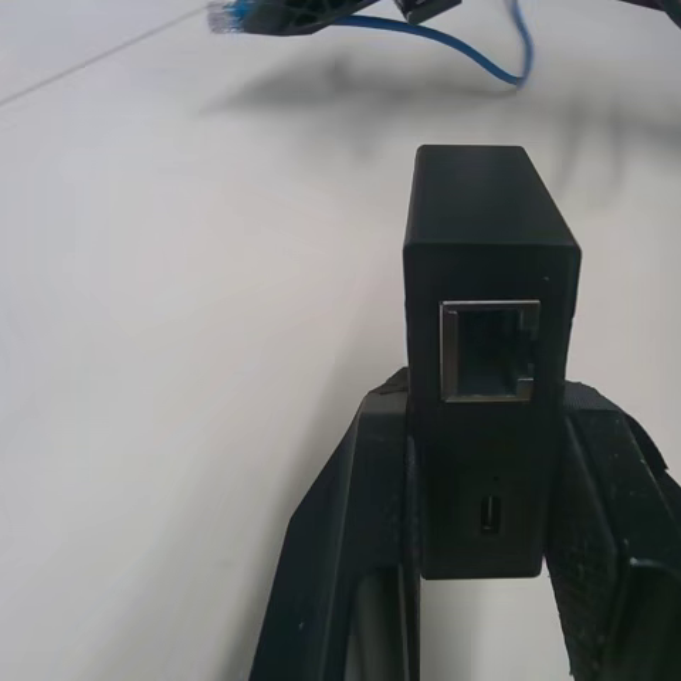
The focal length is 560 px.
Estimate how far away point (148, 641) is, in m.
0.122
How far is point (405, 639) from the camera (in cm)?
6.2
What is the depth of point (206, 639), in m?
0.124
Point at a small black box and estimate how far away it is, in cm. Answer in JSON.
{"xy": [490, 247], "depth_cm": 6.6}
